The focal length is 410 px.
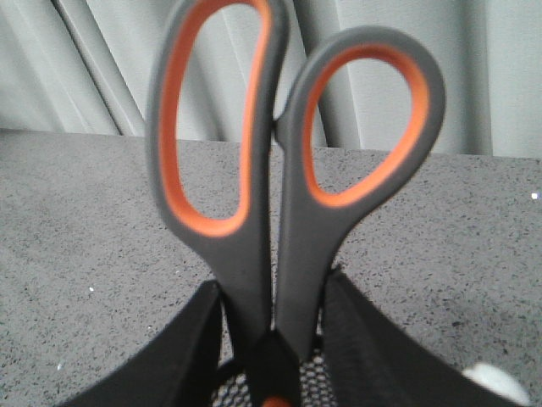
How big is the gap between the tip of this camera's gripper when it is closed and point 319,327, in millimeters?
14

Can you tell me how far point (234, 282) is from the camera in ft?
0.35

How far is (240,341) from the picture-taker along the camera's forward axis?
11.3 cm

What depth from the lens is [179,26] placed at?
93mm

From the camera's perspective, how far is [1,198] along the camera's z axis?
531mm

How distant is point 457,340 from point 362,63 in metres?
0.24

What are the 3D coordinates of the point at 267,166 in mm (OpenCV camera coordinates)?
(-2, -7, 102)

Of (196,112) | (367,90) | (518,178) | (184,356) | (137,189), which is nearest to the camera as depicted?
(184,356)

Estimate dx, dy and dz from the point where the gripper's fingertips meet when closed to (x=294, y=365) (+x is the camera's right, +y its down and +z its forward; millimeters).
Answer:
(5, 16, 0)

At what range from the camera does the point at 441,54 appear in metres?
0.34

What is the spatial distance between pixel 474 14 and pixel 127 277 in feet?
1.11

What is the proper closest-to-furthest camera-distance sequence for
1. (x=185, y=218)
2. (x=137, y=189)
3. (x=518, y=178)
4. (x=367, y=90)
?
(x=185, y=218) < (x=518, y=178) < (x=367, y=90) < (x=137, y=189)

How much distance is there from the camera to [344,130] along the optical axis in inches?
17.08

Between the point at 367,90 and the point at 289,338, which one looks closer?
the point at 289,338

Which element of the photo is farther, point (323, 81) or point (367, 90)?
point (367, 90)

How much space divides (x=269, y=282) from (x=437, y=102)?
0.06 metres

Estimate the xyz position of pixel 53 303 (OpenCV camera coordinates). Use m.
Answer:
(-0.172, 0.085, 0.326)

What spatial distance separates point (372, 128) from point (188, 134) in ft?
0.81

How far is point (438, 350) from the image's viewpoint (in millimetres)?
217

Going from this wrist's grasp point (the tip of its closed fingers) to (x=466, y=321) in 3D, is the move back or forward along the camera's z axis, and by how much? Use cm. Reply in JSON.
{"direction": "forward", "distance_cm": 10.9}

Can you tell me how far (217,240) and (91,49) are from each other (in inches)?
20.53

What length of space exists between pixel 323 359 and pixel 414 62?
0.09 m

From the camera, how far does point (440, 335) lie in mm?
224

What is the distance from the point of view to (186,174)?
46.0 centimetres

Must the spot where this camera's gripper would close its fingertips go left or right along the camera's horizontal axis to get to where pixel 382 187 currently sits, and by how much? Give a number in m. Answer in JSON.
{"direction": "right", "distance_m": 0.026}

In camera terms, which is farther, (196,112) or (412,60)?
(196,112)

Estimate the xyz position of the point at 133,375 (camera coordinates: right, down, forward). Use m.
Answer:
(-0.024, 0.030, 0.070)
